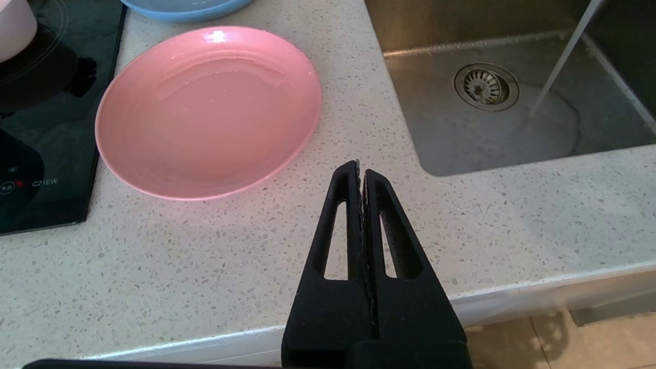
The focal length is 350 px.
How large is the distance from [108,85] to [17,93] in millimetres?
122

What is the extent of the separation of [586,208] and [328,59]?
0.28 metres

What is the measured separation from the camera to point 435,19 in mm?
647

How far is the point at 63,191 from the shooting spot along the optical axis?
11.97 inches

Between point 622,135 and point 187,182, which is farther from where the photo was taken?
point 622,135

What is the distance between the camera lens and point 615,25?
0.66m

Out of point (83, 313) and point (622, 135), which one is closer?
point (83, 313)

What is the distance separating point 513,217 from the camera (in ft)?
0.94

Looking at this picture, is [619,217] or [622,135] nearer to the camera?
[619,217]

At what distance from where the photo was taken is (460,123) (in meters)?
0.59

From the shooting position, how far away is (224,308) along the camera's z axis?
0.845 ft

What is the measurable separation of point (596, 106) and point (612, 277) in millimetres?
471

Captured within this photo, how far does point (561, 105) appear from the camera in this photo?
0.61m

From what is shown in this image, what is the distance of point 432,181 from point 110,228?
277mm

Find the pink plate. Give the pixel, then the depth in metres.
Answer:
(207, 110), 0.345 metres

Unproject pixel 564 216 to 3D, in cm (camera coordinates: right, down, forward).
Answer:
(19.3, 2.7, 28.6)

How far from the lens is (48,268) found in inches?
10.84

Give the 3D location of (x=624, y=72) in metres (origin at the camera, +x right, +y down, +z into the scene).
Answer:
(0.541, -0.205, 0.643)
